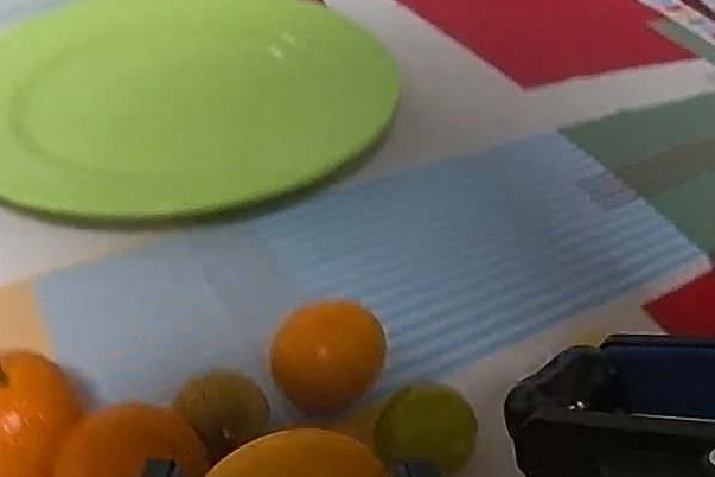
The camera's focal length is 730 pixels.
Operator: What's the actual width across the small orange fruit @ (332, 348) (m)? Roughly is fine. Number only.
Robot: 0.04
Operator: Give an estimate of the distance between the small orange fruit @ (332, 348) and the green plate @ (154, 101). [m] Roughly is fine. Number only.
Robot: 0.19
